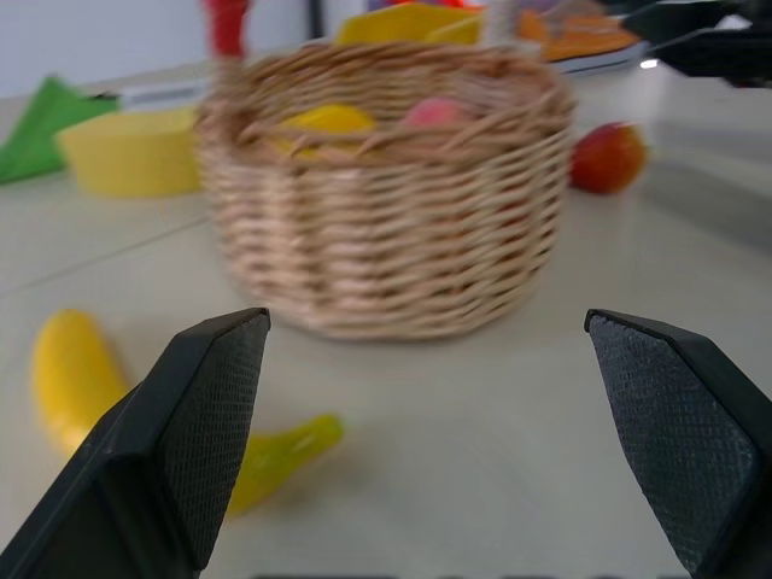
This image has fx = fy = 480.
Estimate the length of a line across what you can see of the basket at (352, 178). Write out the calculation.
True span ≈ 17.6 cm
Opposite edges: (198, 155), (559, 210)
Apparent span = √((559 − 198)² + (210 − 155)²) = 365 px
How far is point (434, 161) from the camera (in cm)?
18.2
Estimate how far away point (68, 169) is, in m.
0.40
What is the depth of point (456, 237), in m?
0.21
